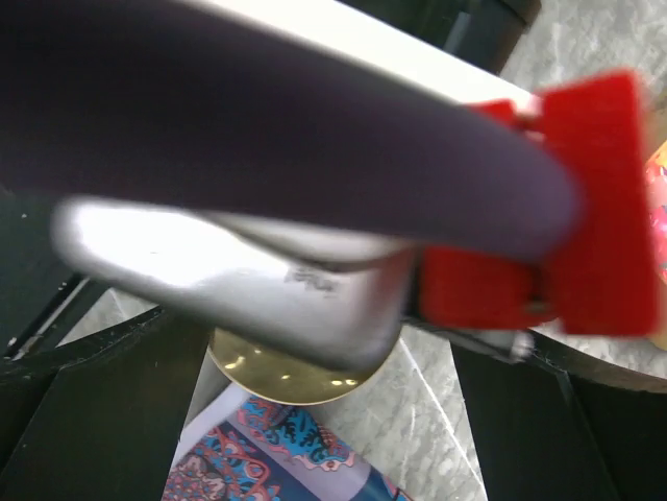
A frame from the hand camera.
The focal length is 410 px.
(1) what is distance of pixel (222, 359) to the camera
Roughly is fine.
Solution: 153mm
(2) How far away from the viewer does the lid at (282, 377) sit? Roughly is fine.
Solution: 155mm
(3) From where the camera sits, does pixel (528, 66) lie nearer than pixel (145, 434)?
Solution: nope
(4) Tell me the distance between the camera and pixel (363, 392). Roughly is fine.
Solution: 226mm
(5) What depth would a depth sensor at the camera report for pixel (75, 115)? Roughly is fine.
Solution: 30mm
(6) Find the distance between pixel (97, 484) and the camera. Roughly is fine.
Solution: 84mm
(7) Not the pixel distance, the real one: how far is pixel (222, 359) from pixel (75, 115)? Roughly is fine.
Solution: 135mm
(8) How far does the camera sit from pixel (32, 442)? Roughly is fine.
Solution: 66mm
